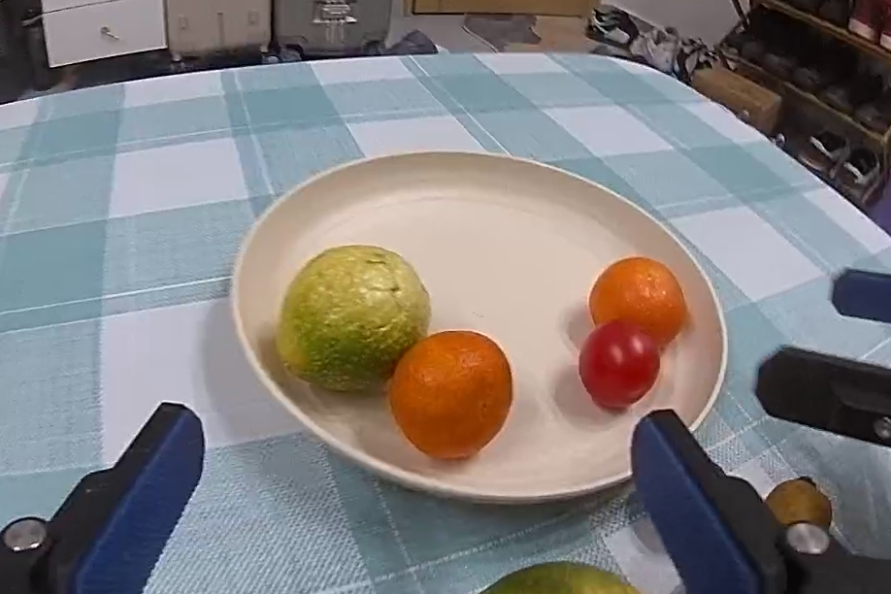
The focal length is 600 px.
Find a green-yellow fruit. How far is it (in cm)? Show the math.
Location: (353, 316)
Endpoints: (335, 393), (372, 246)
Span in the image = sqrt((372 - 335)**2 + (393 - 246)**2) = 152 px
Actual span ~ 5.0 cm
Distance from the camera = focal length * actual span / span in the image = 600 * 5.0 / 152 = 19.7 cm
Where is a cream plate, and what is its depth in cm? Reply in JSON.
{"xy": [492, 194], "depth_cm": 30.5}
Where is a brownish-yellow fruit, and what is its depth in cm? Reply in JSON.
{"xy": [800, 502], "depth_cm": 15.3}
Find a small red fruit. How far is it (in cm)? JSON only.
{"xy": [618, 363], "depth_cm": 19.5}
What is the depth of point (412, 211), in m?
0.292
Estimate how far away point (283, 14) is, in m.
1.527
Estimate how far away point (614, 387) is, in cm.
19.6
